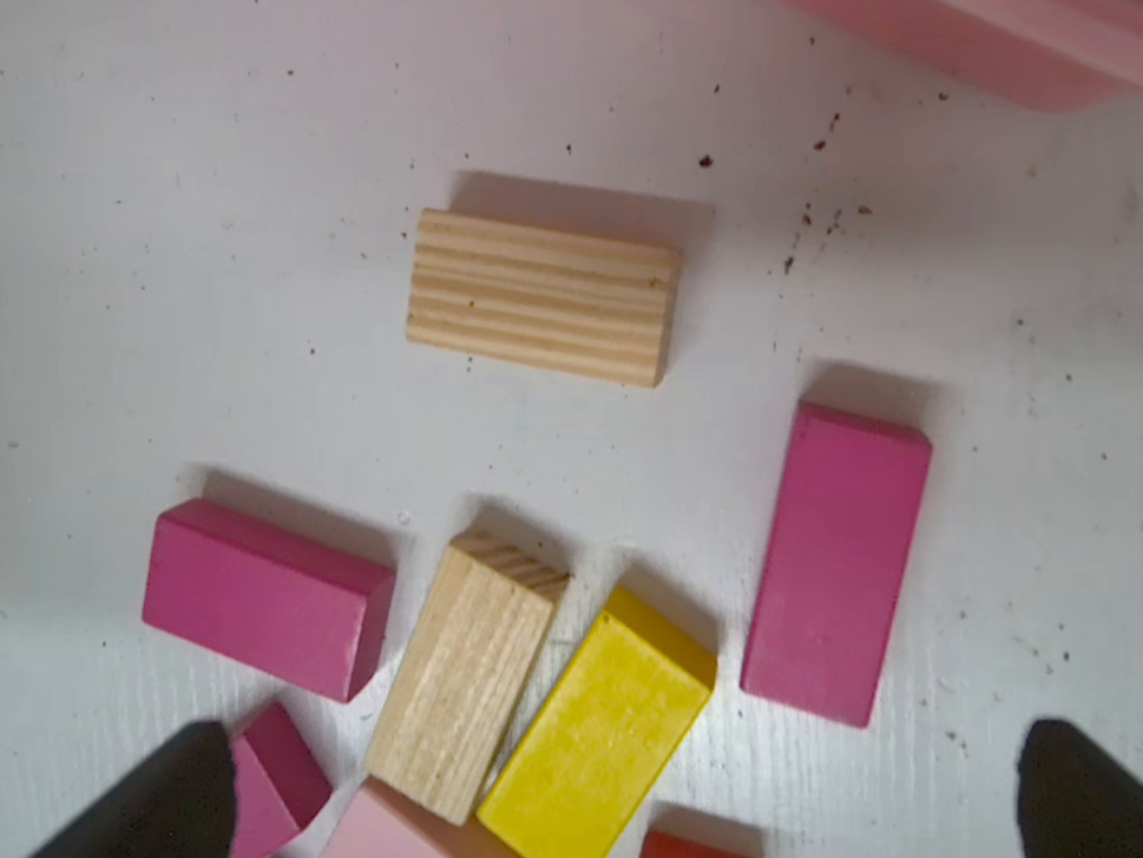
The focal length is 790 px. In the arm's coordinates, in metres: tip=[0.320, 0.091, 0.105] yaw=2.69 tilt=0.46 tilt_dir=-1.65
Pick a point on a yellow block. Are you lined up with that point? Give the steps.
Yellow block: at (625, 702)
Going straight down, the gripper lands at: (686, 537)
Offset right in the image: about -0.012 m
Offset up in the image: about -0.033 m
Image right, in the arm's axes = (cos(yaw), sin(yaw)) = (cos(2.69), sin(2.69)) = (-0.900, 0.436)
Image up, in the arm's axes = (-sin(yaw), cos(yaw)) = (-0.436, -0.900)
Move = offset right * image right + offset up * image up = -0.012 * (-0.900, 0.436) + (-0.033) * (-0.436, -0.900) = (0.025, 0.024) m
Target = tip + move = (0.320, 0.091) + (0.025, 0.024) = (0.345, 0.115) m
Length of the move = sqrt(0.025^2 + 0.024^2) = 0.035 m
Lined up (within 0.02 m)? 0.035 >= 0.02, so no
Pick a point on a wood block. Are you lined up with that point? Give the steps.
Wood block: at (523, 294)
Going straight down, the gripper lands at: (686, 537)
Offset right in the image: about -0.036 m
Offset up in the image: about 0.055 m
Image right, in the arm's axes = (cos(yaw), sin(yaw)) = (cos(2.69), sin(2.69)) = (-0.900, 0.436)
Image up, in the arm's axes = (-sin(yaw), cos(yaw)) = (-0.436, -0.900)
Move = offset right * image right + offset up * image up = -0.036 * (-0.900, 0.436) + 0.055 * (-0.436, -0.900) = (0.008, -0.065) m
Target = tip + move = (0.320, 0.091) + (0.008, -0.065) = (0.328, 0.026) m
Length of the move = sqrt(0.008^2 + (-0.065)^2) = 0.065 m
Lined up (within 0.02 m)? 0.065 >= 0.02, so no
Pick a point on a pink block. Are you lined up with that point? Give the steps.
Pink block: at (853, 476)
Going straight down, the gripper lands at: (686, 537)
Offset right in the image: about 0.037 m
Offset up in the image: about 0.019 m
Image right, in the arm's axes = (cos(yaw), sin(yaw)) = (cos(2.69), sin(2.69)) = (-0.900, 0.436)
Image up, in the arm's axes = (-sin(yaw), cos(yaw)) = (-0.436, -0.900)
Move = offset right * image right + offset up * image up = 0.037 * (-0.900, 0.436) + 0.019 * (-0.436, -0.900) = (-0.042, -0.001) m
Target = tip + move = (0.320, 0.091) + (-0.042, -0.001) = (0.278, 0.090) m
Length of the move = sqrt((-0.042)^2 + (-0.001)^2) = 0.042 m
Lined up (within 0.02 m)? 0.042 >= 0.02, so no
